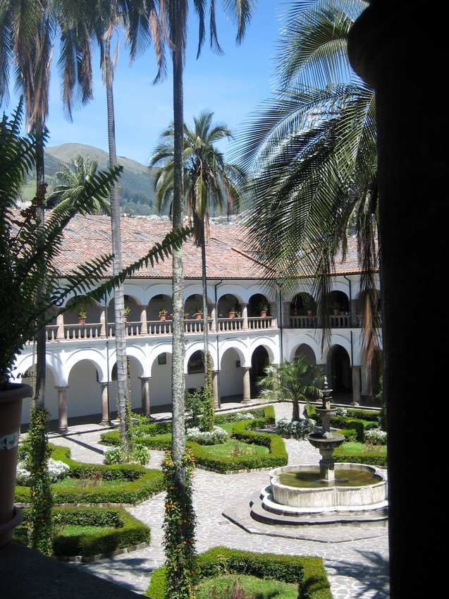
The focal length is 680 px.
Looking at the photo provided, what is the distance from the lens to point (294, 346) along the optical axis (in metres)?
33.3

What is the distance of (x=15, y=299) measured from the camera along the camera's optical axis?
200cm

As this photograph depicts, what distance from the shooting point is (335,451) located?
20.3 meters

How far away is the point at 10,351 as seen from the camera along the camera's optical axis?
205 cm

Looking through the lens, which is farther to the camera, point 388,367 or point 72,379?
point 72,379

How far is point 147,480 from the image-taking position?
16.8m

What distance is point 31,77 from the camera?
1706cm

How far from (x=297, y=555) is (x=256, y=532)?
177 centimetres

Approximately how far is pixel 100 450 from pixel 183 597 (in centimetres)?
1343

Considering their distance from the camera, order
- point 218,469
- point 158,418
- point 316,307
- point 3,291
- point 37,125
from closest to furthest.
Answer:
point 3,291, point 37,125, point 316,307, point 218,469, point 158,418

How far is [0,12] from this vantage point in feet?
53.7

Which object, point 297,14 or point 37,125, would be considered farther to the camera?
point 297,14

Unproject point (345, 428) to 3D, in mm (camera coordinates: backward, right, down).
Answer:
(-24518, 4381, 4690)

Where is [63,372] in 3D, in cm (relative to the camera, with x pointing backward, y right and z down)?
(-2539, -610, 277)

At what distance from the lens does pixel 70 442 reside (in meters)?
23.4

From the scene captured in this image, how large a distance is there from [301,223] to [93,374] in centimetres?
2366

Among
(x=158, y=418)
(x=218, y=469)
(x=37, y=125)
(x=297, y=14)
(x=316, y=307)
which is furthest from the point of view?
(x=158, y=418)

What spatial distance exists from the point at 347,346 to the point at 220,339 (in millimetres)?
5811

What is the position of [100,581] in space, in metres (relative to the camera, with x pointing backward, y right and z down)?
(-1.60, -0.30, 0.68)

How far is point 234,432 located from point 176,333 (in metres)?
7.98

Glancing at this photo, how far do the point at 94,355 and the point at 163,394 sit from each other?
21.7ft

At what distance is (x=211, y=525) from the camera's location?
1422 centimetres

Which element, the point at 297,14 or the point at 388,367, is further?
the point at 297,14
